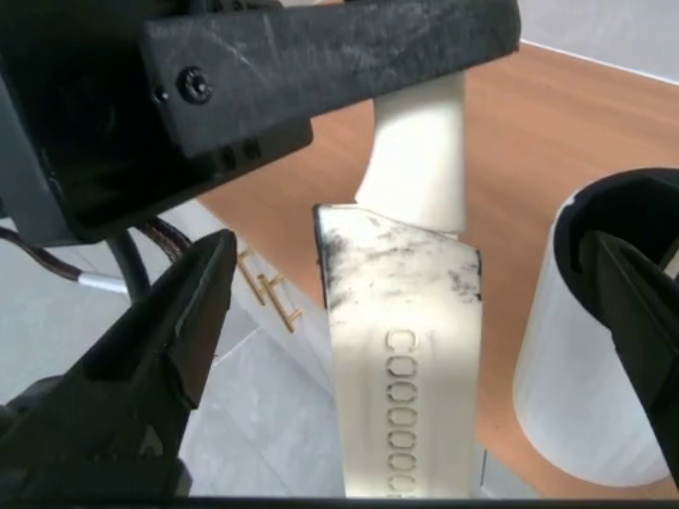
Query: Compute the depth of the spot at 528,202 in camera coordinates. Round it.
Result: Roughly 57 cm.
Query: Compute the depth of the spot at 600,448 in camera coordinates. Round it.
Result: Roughly 30 cm.
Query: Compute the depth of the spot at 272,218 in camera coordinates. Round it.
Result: Roughly 65 cm.
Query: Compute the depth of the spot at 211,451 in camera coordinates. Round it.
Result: Roughly 131 cm.
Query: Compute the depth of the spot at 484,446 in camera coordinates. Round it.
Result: Roughly 39 cm.
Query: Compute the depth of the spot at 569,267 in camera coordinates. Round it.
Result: Roughly 26 cm.
